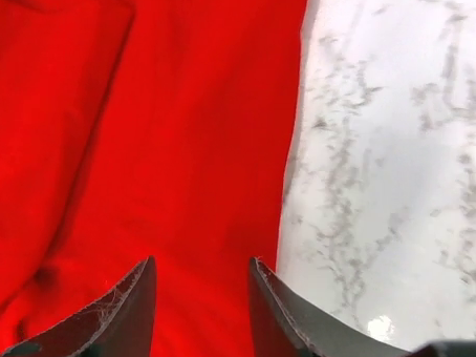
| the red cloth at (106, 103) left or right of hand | left |
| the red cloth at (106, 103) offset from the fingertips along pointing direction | 9.2 cm |
